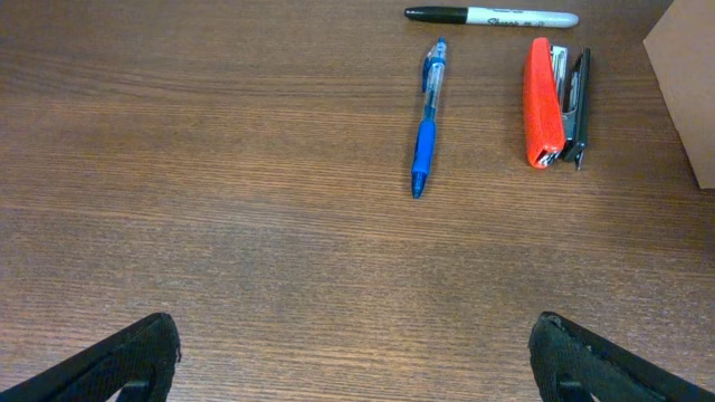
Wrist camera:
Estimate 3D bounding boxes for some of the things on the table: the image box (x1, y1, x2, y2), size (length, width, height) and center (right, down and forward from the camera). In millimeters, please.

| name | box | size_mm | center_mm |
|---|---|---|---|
| red stapler | [523, 38, 590, 170] | [101, 42, 22] | [131, -66, 242] |

